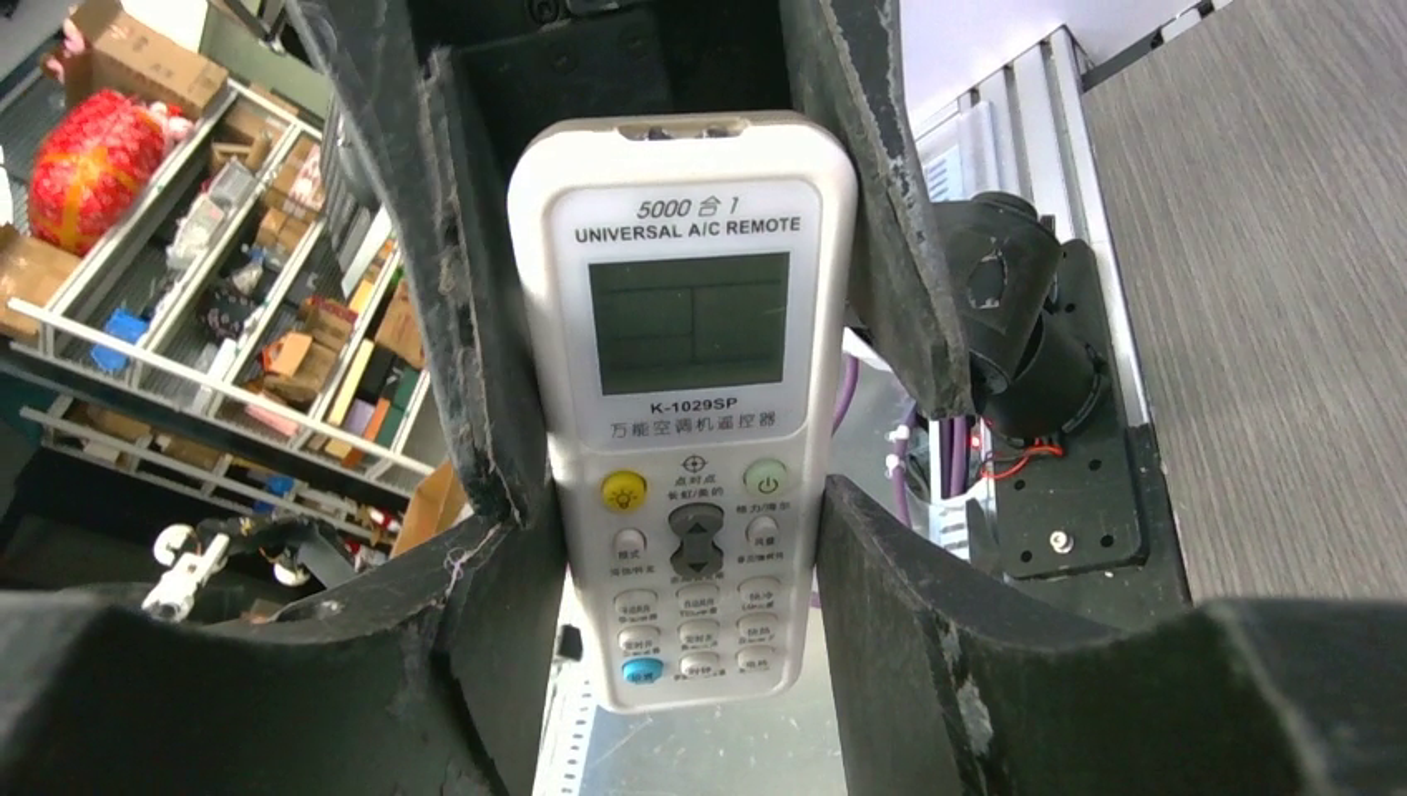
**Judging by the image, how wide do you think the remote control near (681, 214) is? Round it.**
2 in

